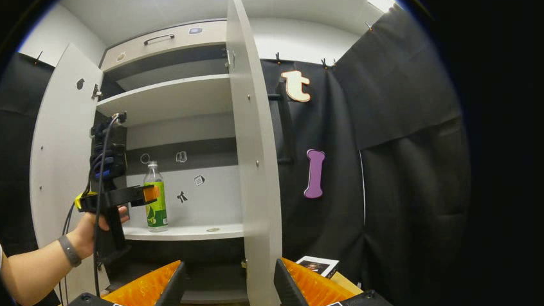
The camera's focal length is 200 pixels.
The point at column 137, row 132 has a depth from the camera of 64.7 centimeters.
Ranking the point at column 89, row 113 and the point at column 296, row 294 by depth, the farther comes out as the point at column 89, row 113.
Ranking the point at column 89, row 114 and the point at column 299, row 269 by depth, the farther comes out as the point at column 89, row 114.
